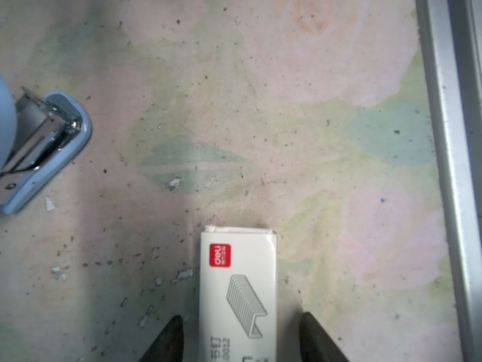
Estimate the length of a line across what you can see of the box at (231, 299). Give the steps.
Real size ≈ 3.1 cm
Edge pixels: (199, 299), (276, 301)
Size in pixels = √((276 − 199)² + (301 − 299)²) = 77 px
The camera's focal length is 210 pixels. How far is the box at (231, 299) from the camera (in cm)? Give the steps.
Distance from the camera = focal length × real size ÷ size in pixels = 210 × 3.1 ÷ 77 = 8.5 cm
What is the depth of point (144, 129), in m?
0.103
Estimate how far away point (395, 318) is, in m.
0.095
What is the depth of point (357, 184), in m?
0.098
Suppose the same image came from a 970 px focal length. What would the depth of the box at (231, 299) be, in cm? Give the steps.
Distance from the camera = focal length × real size ÷ size in pixels = 970 × 3.1 ÷ 77 = 39.1 cm
